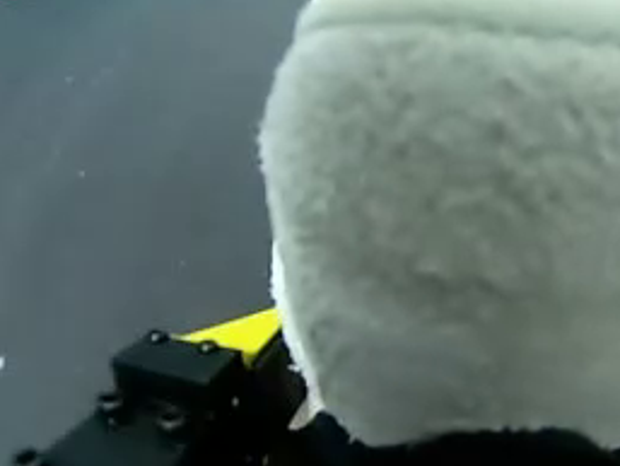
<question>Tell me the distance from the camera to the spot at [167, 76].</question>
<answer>Along the camera's viewing axis, the spot at [167, 76] is 24.0 cm out.</answer>
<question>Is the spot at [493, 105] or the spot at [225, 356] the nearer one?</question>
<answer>The nearer to the camera, of the spot at [493, 105] and the spot at [225, 356], is the spot at [493, 105].</answer>
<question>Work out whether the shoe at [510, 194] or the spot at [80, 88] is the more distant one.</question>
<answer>Checking the shoe at [510, 194] against the spot at [80, 88], the farther from the camera turns out to be the spot at [80, 88].</answer>
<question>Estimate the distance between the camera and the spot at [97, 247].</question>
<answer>From the look of it, the spot at [97, 247] is 18.0 cm from the camera.</answer>
